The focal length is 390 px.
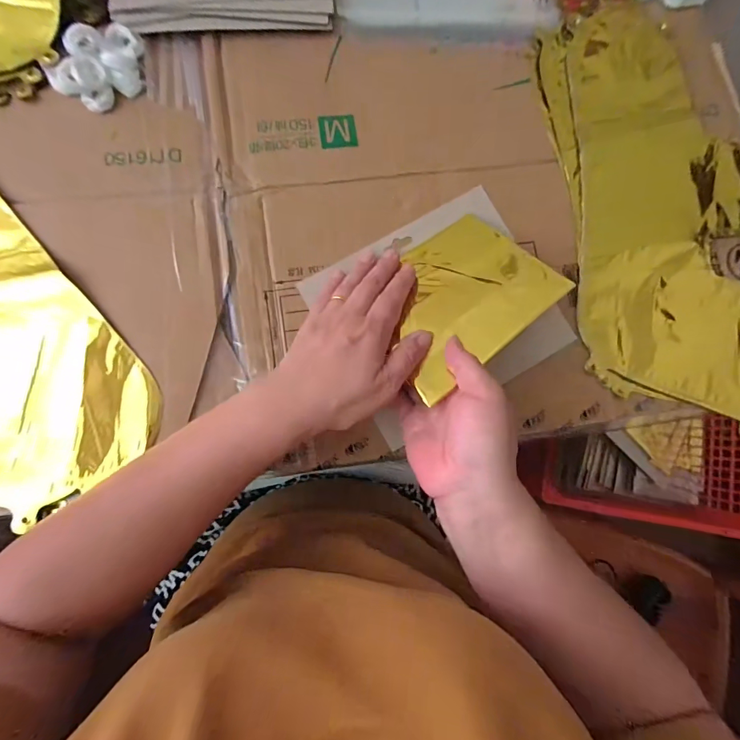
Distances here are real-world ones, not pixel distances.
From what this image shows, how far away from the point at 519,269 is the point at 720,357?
21.9 centimetres

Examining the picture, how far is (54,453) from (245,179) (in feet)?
0.90

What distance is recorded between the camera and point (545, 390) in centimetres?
34.1

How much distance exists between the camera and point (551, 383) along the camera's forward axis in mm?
342

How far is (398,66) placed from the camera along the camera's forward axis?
37.8cm

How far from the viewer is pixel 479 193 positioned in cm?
35.9

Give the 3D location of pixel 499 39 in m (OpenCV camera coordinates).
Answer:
(0.130, -0.331, 0.392)

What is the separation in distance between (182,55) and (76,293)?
0.801ft

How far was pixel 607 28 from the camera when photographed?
1.273ft

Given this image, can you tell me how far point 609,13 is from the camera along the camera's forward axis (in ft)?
1.29

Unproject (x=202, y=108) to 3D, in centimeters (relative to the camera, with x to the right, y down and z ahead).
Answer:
(-15.4, -23.9, 35.9)

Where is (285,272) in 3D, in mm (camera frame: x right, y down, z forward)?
(-73, -85, 338)

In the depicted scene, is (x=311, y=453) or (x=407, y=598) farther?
(x=311, y=453)

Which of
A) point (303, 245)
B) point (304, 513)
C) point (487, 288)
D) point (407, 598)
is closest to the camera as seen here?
point (407, 598)

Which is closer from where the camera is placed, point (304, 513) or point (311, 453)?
point (311, 453)

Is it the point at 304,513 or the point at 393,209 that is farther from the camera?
the point at 304,513

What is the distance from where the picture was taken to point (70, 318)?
1.043 ft

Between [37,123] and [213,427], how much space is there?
33.5cm

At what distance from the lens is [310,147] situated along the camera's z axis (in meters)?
0.36

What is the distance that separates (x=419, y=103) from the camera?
1.224ft

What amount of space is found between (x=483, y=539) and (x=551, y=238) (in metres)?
0.27

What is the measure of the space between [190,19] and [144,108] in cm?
10.0

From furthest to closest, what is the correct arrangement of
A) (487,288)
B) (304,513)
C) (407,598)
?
(304,513), (487,288), (407,598)
